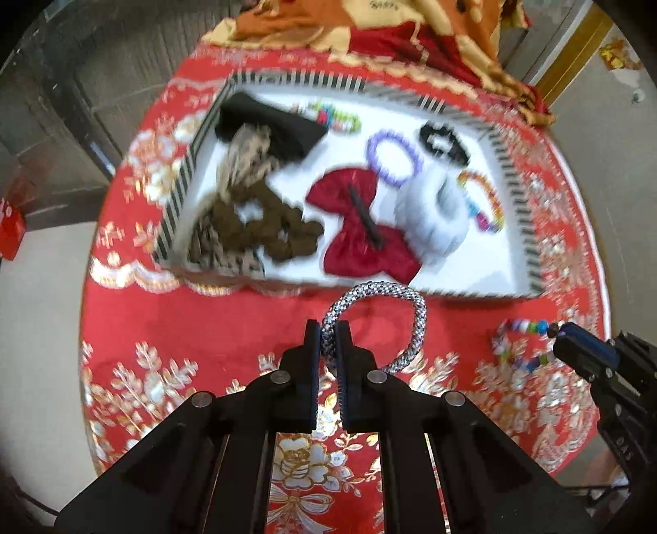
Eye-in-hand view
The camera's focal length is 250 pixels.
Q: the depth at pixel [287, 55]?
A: 283 mm.
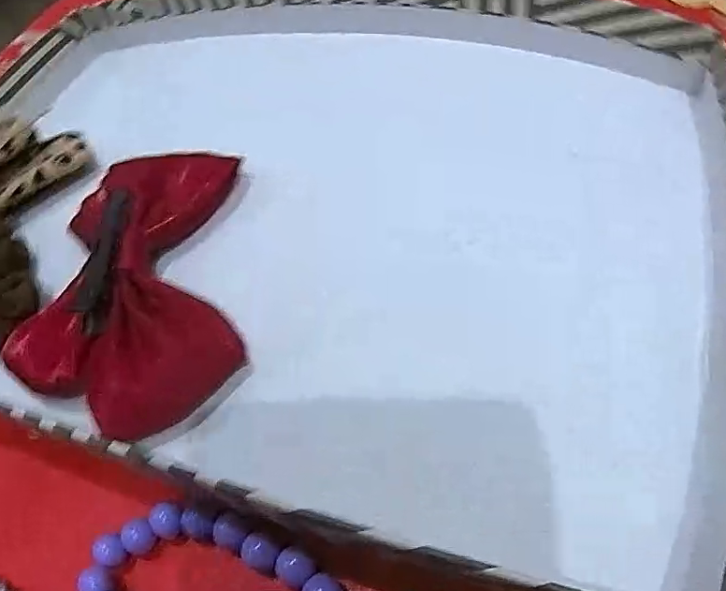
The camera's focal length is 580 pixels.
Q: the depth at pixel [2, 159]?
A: 207 mm.
